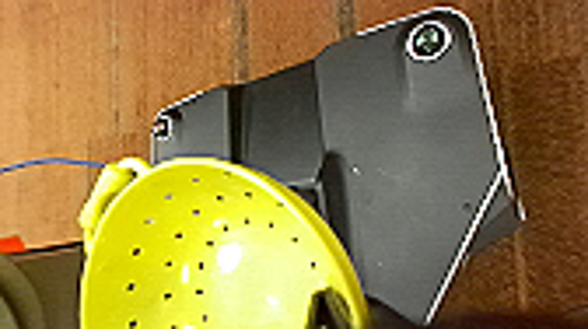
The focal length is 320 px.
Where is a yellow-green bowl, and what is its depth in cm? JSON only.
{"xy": [211, 250], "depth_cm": 16.0}
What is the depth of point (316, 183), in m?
0.483
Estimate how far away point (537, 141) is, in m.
0.598
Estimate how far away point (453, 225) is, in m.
0.390
